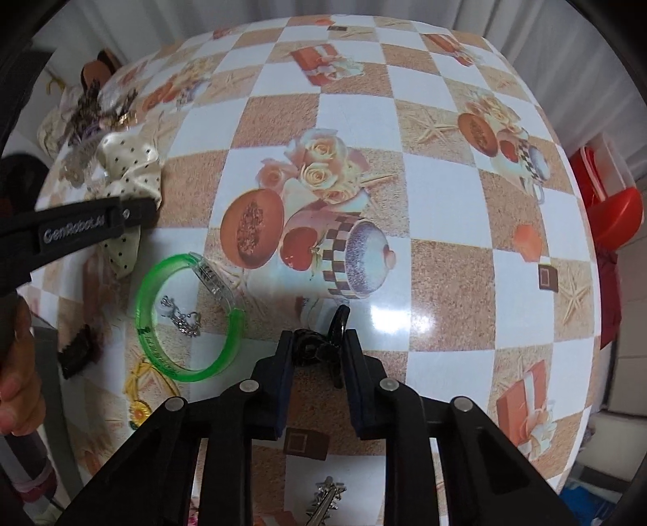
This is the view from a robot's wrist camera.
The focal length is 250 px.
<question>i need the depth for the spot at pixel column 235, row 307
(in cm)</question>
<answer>13.0 cm or so.</answer>
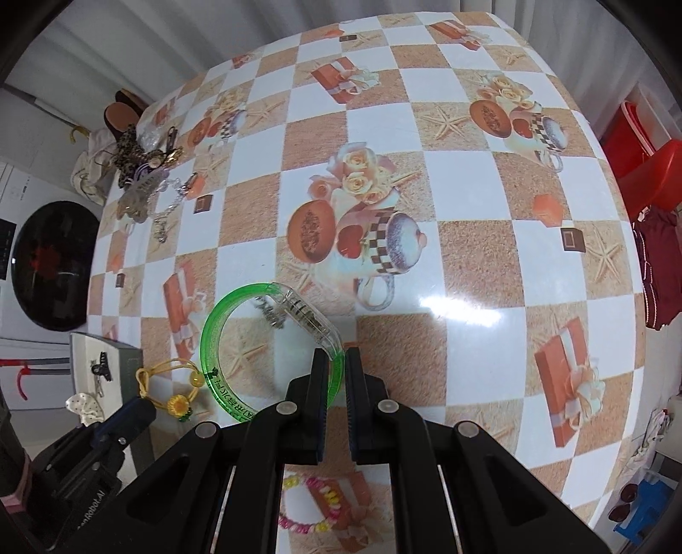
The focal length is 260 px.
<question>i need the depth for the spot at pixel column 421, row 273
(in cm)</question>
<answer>17.6 cm or so.</answer>
